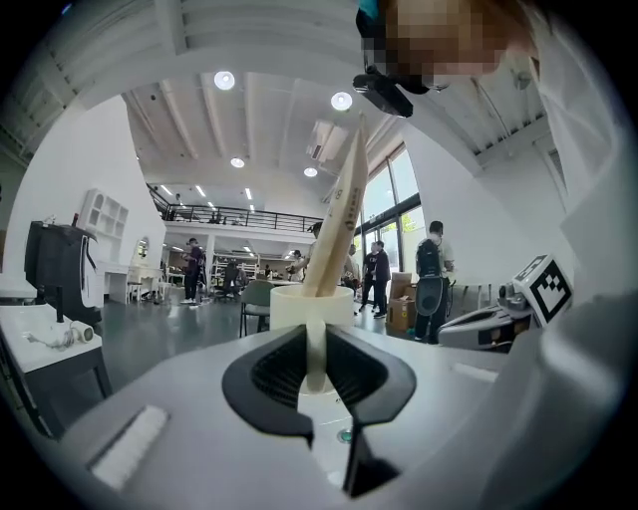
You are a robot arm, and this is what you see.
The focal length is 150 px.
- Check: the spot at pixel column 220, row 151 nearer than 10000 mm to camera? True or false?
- True
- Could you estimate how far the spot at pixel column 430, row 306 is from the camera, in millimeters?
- 1685 mm
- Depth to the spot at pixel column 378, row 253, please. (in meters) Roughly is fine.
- 3.63 m
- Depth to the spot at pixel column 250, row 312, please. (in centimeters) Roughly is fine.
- 161 cm
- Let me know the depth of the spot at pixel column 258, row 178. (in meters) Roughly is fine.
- 6.56 m
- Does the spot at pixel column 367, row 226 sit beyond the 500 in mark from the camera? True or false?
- False
